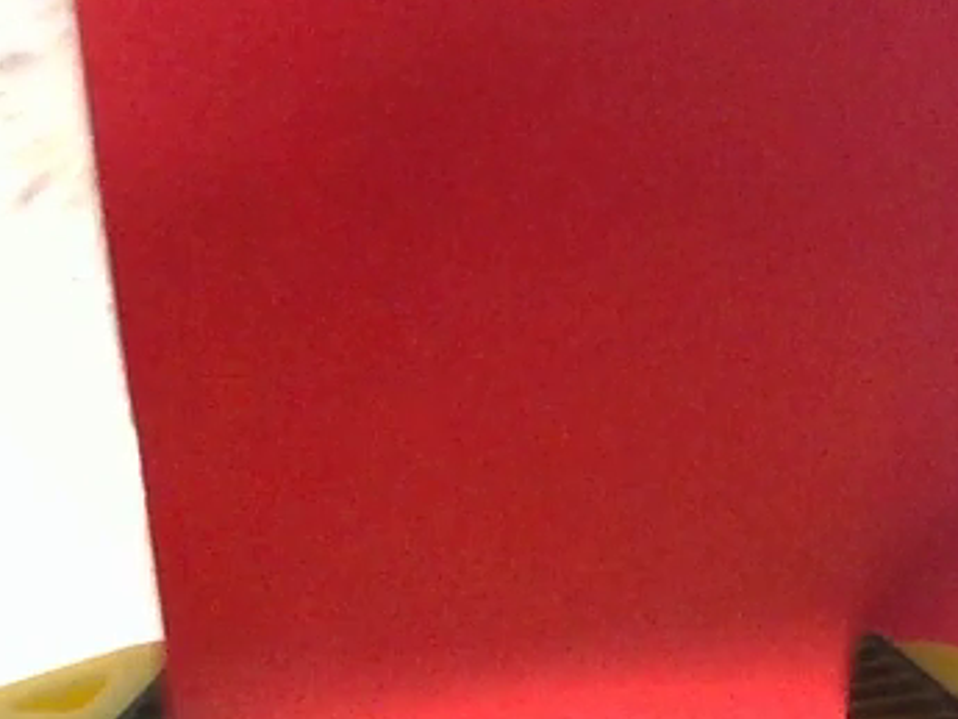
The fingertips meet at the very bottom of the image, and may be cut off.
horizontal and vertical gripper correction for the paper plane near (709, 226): Right by 1 cm, then up by 4 cm
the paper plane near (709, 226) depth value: 9 cm
